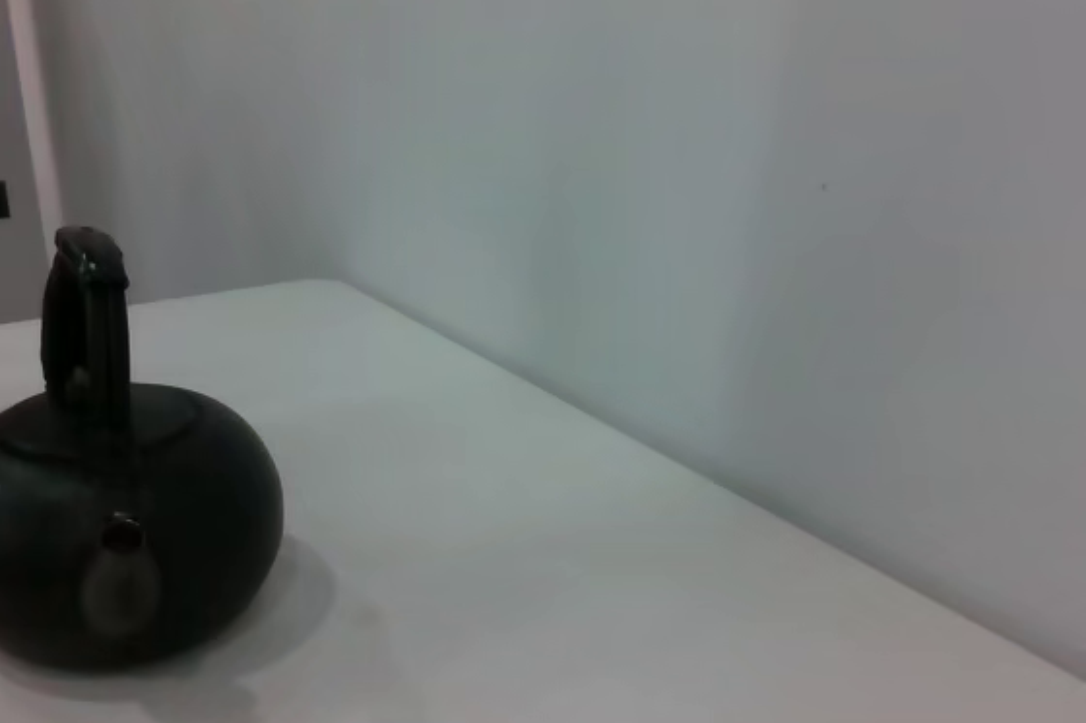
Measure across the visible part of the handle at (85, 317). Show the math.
Physical span ~ 6.7 cm
Endpoints: (85, 227), (85, 413)
Span in pixels = 413 - 227 = 186 px
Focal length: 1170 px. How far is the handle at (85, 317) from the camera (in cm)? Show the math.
Distance = focal length * physical span / span in pixels = 1170 * 6.7 / 186 = 42.1 cm
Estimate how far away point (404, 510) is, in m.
0.552
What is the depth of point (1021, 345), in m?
0.444
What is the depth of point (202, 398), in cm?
46.6
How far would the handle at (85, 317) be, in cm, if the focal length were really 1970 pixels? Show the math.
Distance = focal length * physical span / span in pixels = 1970 * 6.7 / 186 = 71.0 cm
